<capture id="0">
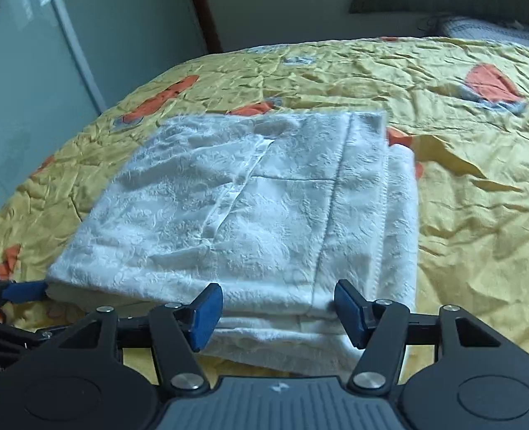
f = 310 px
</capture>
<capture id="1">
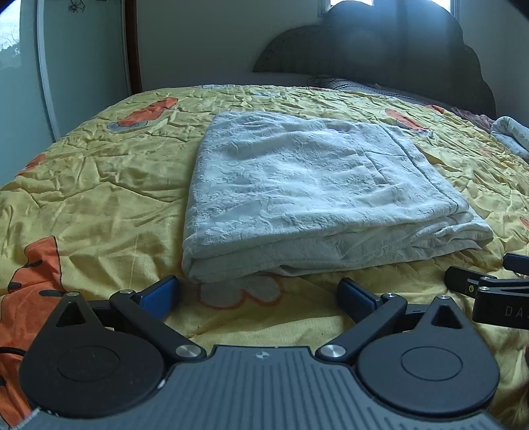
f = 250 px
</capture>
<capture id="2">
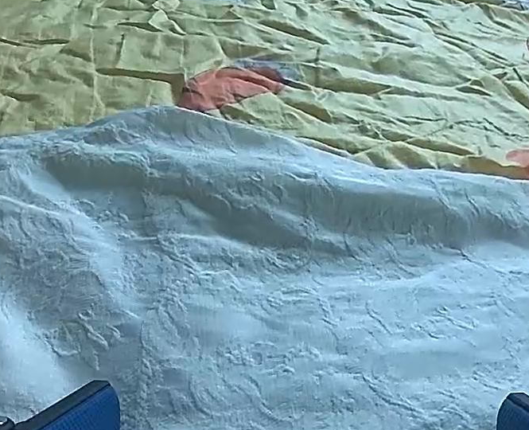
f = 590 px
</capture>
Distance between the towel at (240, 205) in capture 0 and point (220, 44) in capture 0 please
About 162.6 centimeters.

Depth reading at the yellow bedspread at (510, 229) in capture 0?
About 16.8 centimeters.

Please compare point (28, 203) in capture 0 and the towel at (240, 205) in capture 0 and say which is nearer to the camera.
The towel at (240, 205) in capture 0.

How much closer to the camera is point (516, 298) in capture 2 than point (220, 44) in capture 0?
132.5 centimeters.

